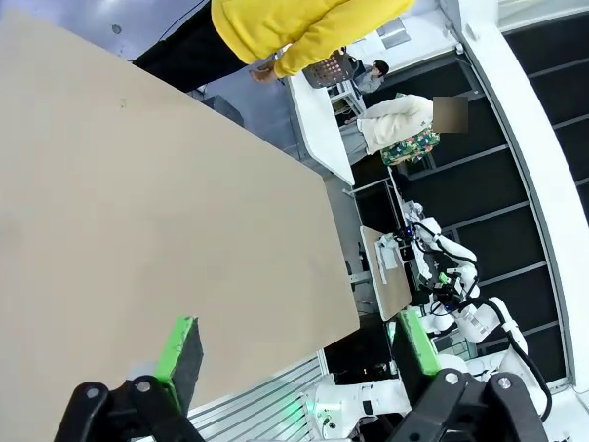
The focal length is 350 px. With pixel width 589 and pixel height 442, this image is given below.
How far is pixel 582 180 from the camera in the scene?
3.323 meters

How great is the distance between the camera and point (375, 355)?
1.962m

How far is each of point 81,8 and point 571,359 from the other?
578.4cm

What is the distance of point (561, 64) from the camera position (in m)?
3.430

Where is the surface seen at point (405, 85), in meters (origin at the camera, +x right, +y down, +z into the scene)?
(1.551, -1.910, 4.571)

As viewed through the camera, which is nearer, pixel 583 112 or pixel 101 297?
pixel 101 297

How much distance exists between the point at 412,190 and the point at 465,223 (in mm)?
859

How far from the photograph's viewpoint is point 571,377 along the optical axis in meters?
3.217

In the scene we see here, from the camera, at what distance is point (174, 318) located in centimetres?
49.7

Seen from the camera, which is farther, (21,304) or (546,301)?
(546,301)

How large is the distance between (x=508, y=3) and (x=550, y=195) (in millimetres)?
2602

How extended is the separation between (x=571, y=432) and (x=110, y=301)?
13.512 ft

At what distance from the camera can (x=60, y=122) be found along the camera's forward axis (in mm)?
401

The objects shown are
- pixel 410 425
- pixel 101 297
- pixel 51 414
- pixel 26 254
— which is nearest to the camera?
pixel 410 425

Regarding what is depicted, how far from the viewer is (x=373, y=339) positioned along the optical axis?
197.0cm

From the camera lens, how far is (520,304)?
3821 millimetres

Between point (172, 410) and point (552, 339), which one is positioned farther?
point (552, 339)

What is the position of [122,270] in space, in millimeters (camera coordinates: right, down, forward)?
(-234, 67, 440)

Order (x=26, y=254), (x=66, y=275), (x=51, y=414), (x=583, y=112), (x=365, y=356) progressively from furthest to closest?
(x=583, y=112) → (x=365, y=356) → (x=66, y=275) → (x=26, y=254) → (x=51, y=414)

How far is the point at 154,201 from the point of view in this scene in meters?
0.536

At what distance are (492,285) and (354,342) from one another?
2990 millimetres

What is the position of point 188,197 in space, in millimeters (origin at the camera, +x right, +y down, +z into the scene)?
(-189, -42, 614)

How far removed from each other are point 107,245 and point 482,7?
484.8cm
